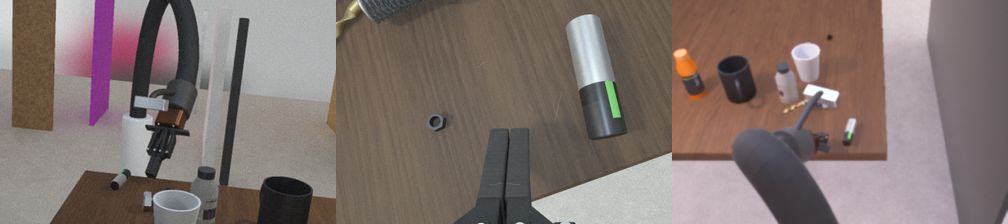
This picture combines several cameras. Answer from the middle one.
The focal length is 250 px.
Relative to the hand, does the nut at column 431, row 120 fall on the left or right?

Hmm, left.

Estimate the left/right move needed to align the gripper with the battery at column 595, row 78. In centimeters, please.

Around 4.6 centimeters right.

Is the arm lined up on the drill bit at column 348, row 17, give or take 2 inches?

no

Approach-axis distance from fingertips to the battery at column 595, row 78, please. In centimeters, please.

2.1 centimeters.

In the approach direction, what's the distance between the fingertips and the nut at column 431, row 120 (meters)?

0.024 meters more.

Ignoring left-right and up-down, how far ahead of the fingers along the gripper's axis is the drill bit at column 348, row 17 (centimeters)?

I'd say 7.8 centimeters.

